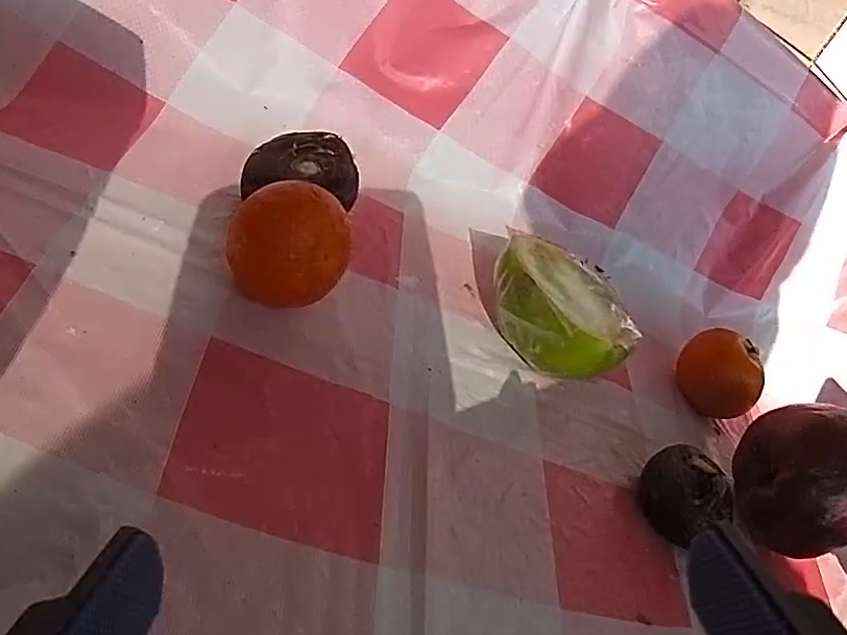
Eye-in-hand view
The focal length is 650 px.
Operator: Suppose the picture is reflected across a vertical line. Would the dark red apple then sit to the right or left of the wrapped green wedge?
[1] left
[2] right
Robot: 1
Operator: Suppose the wrapped green wedge is pushed on its left side, camera view. Does it slide toward the dark red apple?
[1] no
[2] yes
Robot: 2
Operator: Which is nearer to bumping into the top border of the picture: the wrapped green wedge or the small dark fruit @ 686,494?
[1] the wrapped green wedge
[2] the small dark fruit
Robot: 1
Operator: Going by the picture, should the small dark fruit @ 686,494 be shifted left or right to make it less off-centre?
[1] left
[2] right
Robot: 1
